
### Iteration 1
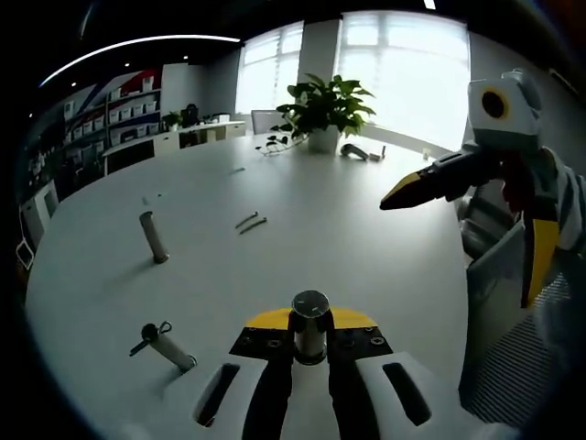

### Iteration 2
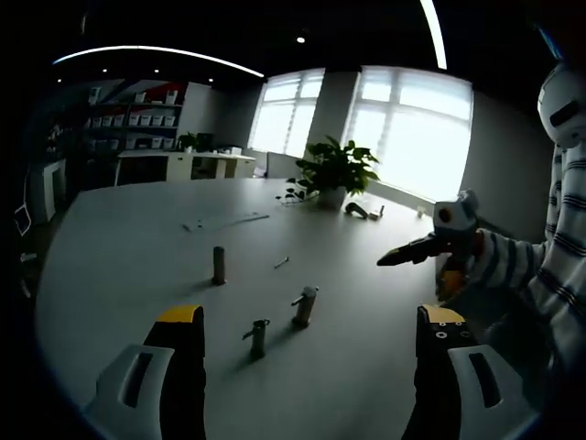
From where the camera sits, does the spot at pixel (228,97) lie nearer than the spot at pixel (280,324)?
nope

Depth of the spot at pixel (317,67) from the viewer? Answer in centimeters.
263.8 cm or so.

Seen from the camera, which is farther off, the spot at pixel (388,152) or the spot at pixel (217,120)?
The spot at pixel (217,120) is further away.

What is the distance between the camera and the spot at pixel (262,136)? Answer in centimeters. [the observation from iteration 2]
The camera is 373.0 cm from the spot at pixel (262,136).

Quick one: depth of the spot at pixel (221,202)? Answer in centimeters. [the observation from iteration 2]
Estimated at 68.7 cm.

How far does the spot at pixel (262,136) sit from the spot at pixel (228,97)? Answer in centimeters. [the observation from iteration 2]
About 216.4 cm.

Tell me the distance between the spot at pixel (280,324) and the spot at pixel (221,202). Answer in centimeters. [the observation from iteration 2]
56.9 cm

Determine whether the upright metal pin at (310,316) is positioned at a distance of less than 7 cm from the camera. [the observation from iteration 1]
nope

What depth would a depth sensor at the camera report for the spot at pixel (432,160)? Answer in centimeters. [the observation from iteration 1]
It's roughly 130.0 cm from the lens.

